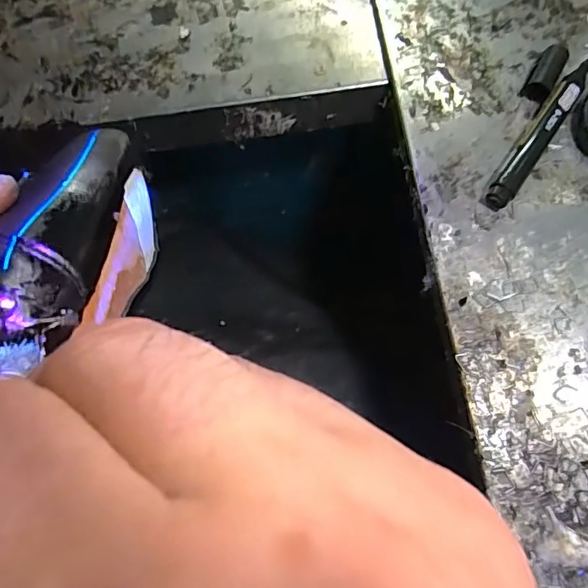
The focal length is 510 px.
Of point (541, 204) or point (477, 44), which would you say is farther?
point (477, 44)

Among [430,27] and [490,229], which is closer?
[490,229]

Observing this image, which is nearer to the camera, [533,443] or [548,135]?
[533,443]

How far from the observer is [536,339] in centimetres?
28.9

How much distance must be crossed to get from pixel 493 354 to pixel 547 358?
1.21 inches

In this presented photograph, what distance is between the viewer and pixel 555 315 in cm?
29.3

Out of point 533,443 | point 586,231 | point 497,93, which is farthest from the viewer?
point 497,93

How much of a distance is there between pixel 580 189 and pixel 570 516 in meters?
0.198

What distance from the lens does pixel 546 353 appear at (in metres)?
0.286

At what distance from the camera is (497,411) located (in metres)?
0.278

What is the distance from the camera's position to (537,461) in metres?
0.268

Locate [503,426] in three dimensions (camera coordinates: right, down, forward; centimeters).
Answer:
(11.8, 7.5, 27.5)

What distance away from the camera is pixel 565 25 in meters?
0.360

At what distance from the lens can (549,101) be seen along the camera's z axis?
32.8 centimetres

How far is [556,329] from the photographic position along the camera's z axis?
0.953 ft

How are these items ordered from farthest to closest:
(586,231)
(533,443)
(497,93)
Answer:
(497,93)
(586,231)
(533,443)

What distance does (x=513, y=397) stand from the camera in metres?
0.279

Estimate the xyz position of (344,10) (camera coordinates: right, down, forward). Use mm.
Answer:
(38, -210, 386)

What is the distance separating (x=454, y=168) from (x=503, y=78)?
0.079 m

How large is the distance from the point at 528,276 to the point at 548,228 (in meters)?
0.035

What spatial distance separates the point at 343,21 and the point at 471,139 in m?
0.137

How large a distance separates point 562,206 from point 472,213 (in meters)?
0.057

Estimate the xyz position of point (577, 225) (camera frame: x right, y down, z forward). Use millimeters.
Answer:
(178, -42, 311)
